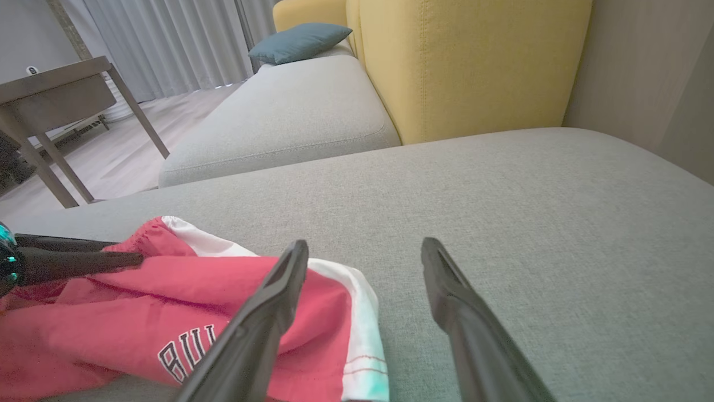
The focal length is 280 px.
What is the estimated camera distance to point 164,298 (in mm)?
187

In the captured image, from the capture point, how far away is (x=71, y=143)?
247.3cm

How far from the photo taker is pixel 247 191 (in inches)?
14.79

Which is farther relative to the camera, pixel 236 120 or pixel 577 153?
pixel 236 120

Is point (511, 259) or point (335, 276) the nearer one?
point (335, 276)

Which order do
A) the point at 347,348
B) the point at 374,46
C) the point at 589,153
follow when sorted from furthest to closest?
the point at 374,46 > the point at 589,153 > the point at 347,348

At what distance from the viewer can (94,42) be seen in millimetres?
3036

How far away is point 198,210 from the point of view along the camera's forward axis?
1.149ft

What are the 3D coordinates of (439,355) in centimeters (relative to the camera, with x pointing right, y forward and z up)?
(5.2, 16.7, -9.7)

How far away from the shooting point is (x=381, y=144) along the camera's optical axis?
2.064ft

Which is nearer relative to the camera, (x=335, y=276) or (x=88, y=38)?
(x=335, y=276)

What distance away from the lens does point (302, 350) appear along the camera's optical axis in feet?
0.48

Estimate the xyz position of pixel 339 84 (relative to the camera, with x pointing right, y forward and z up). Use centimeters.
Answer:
(-5.5, 90.4, 35.8)

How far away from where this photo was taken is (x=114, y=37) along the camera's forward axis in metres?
3.24

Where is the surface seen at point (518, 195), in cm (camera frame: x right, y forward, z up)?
(16.3, 28.1, 0.5)

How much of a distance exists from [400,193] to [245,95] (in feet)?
2.83

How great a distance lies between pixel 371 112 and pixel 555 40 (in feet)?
1.23

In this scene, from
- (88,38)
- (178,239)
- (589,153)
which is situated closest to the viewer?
(178,239)

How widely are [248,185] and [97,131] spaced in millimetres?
3325

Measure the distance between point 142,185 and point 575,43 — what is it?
1.75m

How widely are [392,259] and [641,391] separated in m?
0.17

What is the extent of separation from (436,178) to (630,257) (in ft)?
0.61

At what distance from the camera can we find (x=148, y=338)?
150 millimetres
